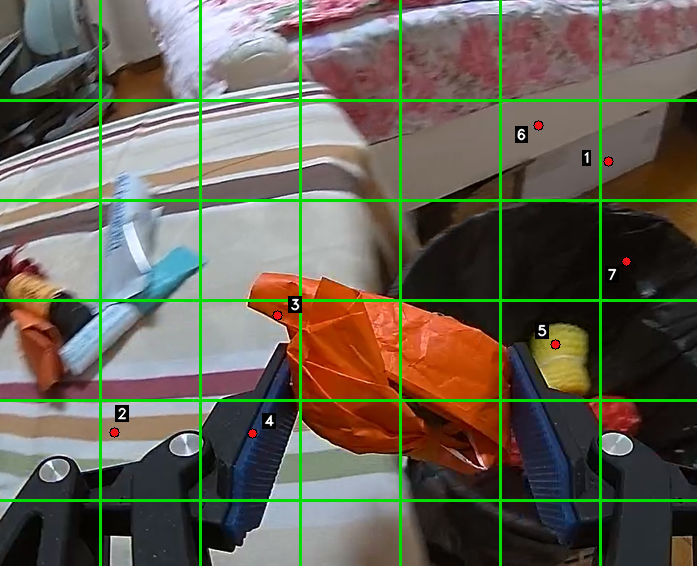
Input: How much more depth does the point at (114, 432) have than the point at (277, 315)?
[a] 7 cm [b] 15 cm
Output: a
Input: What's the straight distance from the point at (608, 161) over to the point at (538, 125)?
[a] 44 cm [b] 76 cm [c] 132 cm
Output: a
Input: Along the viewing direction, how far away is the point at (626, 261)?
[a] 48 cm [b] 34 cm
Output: b
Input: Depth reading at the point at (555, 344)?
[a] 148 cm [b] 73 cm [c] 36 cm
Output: c
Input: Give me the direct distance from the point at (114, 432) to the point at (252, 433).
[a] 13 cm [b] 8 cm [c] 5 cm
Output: a
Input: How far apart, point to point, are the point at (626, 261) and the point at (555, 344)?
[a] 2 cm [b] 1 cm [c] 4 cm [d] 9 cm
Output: d
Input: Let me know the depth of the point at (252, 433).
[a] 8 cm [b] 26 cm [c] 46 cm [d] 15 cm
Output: a
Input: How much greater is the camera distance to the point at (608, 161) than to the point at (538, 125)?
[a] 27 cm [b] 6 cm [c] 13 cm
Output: a
